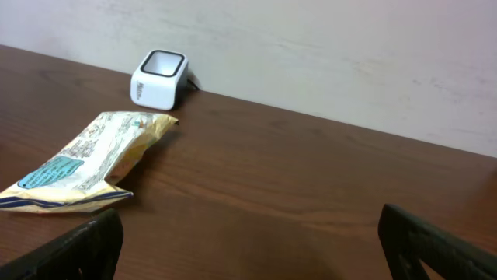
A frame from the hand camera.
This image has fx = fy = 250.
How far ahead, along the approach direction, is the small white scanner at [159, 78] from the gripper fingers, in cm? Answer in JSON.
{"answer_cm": 41.3}
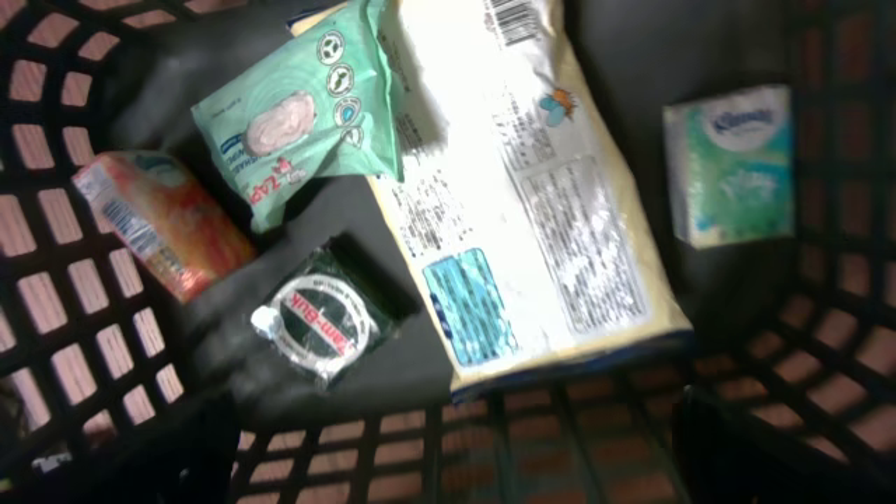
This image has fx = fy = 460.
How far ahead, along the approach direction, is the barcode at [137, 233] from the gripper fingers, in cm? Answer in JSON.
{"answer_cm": 11.8}
